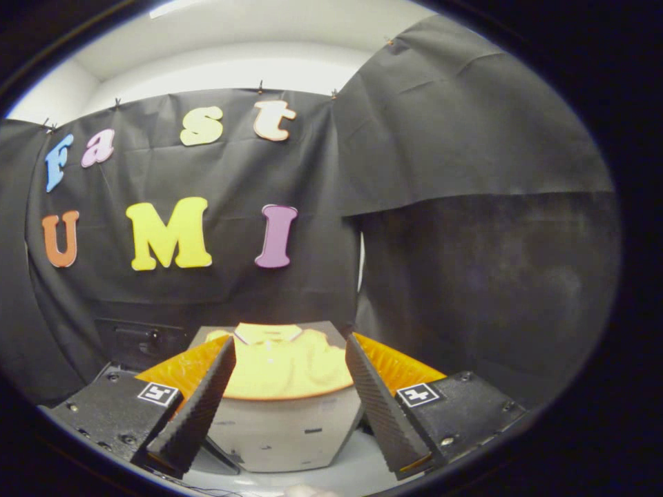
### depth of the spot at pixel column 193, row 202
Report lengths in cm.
about 70.2 cm

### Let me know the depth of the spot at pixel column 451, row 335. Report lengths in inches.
about 21.1 in

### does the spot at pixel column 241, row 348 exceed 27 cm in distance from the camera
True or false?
true

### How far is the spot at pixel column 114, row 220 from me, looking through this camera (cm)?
about 55.9 cm

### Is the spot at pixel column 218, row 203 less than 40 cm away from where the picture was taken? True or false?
false

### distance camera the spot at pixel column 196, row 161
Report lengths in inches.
about 26.9 in

